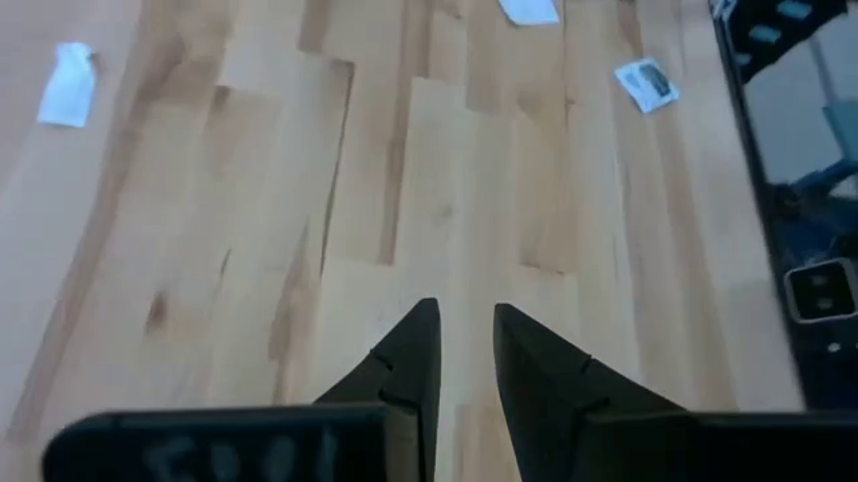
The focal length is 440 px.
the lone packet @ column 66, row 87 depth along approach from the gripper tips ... 7.2 in
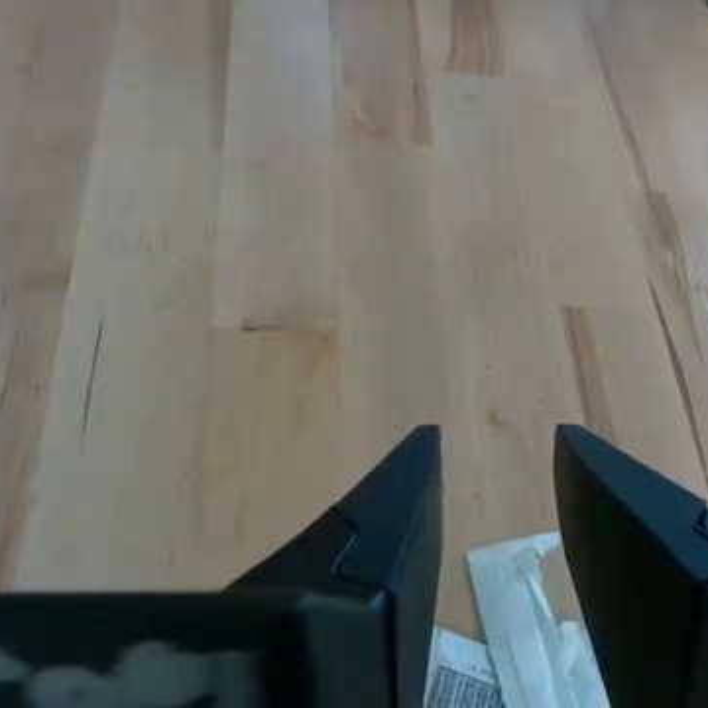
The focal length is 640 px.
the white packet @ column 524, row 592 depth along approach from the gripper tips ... 2.5 in
